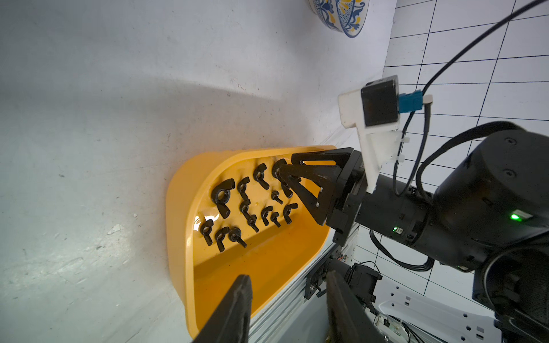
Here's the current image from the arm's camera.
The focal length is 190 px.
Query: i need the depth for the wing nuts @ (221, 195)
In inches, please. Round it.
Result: 8 inches
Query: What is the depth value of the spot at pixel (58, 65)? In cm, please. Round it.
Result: 11 centimetres
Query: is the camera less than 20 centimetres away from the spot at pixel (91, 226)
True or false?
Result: True
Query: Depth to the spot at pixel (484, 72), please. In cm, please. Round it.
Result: 49 centimetres
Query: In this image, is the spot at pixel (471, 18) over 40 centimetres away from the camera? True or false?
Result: True
